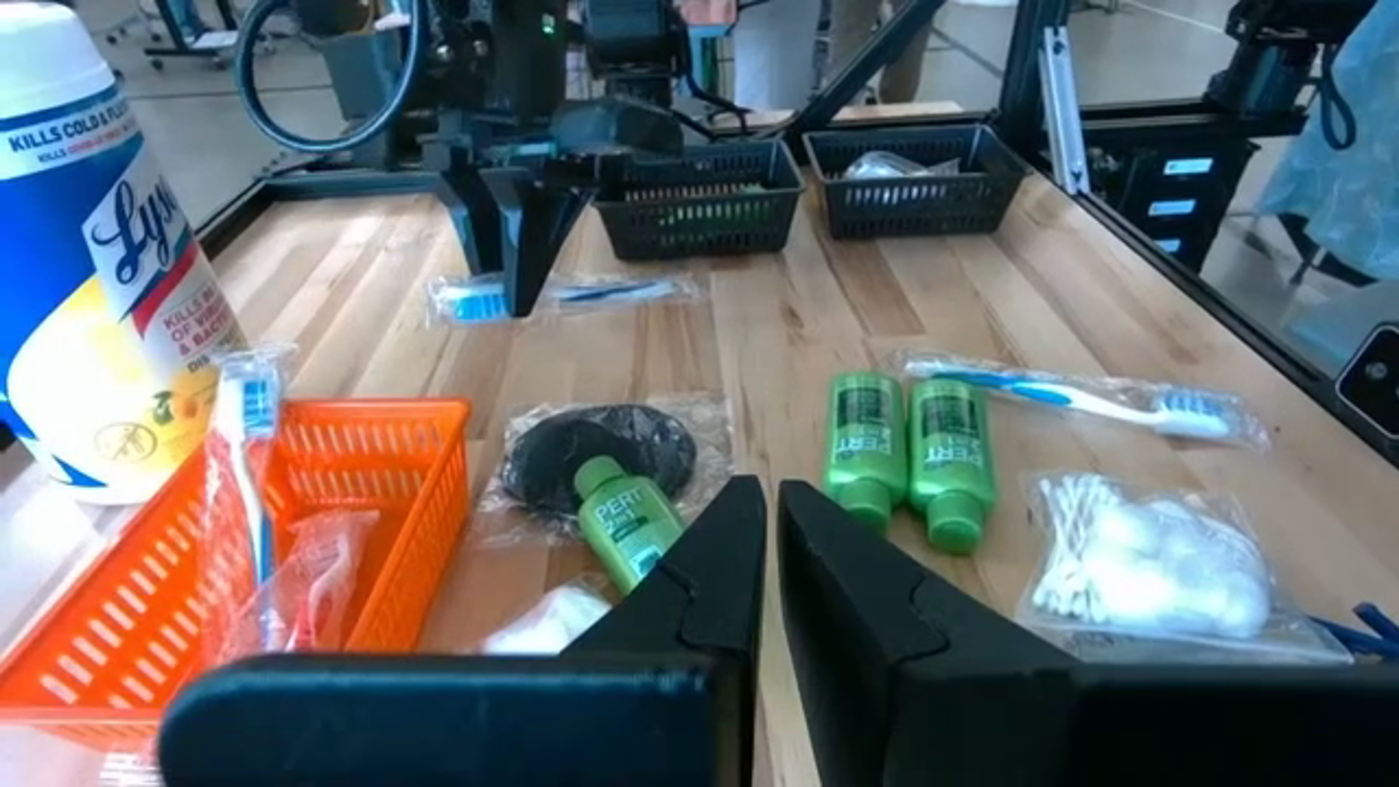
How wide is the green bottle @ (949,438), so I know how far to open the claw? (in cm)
3.6 centimeters
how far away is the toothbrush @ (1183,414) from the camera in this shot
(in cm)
35.5 centimeters
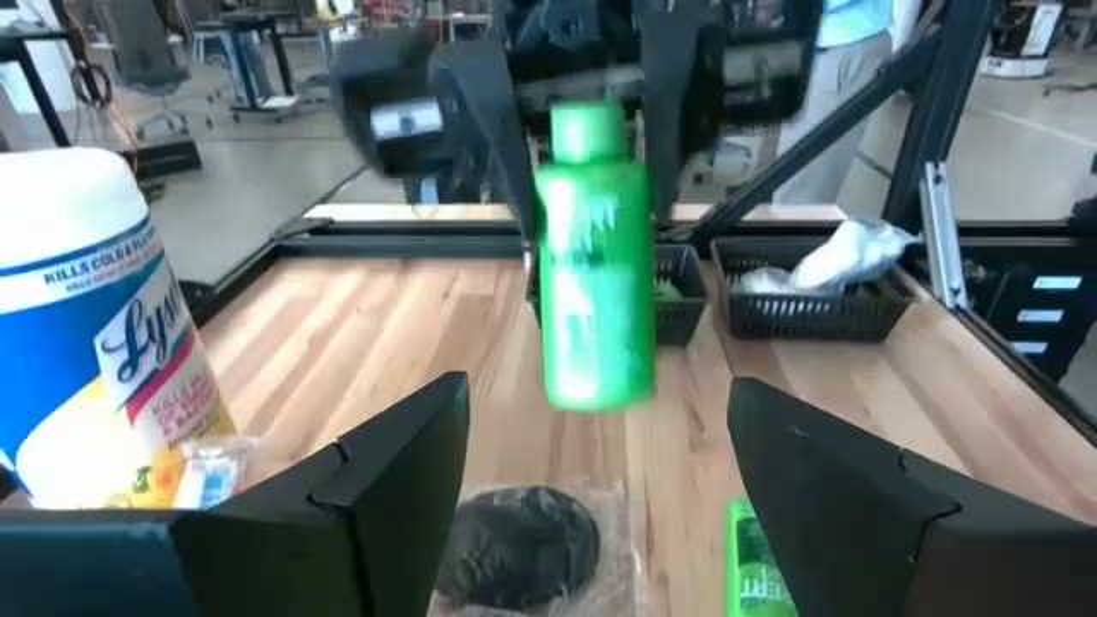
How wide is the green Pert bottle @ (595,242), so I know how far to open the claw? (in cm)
3.6 centimeters
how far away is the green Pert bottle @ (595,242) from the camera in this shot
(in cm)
16.5 centimeters
